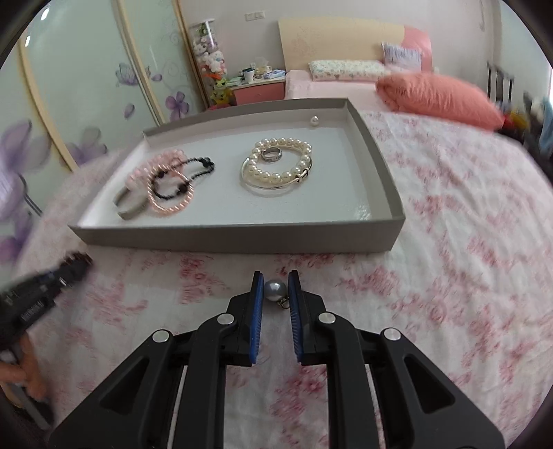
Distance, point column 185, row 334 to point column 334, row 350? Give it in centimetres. 5.9 cm
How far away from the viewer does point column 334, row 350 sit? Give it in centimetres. 6.1 cm
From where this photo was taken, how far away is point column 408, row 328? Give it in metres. 0.097 m
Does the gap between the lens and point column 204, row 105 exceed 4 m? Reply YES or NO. NO
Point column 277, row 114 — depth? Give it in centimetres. 25.9 cm
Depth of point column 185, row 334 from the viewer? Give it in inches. 2.9 in
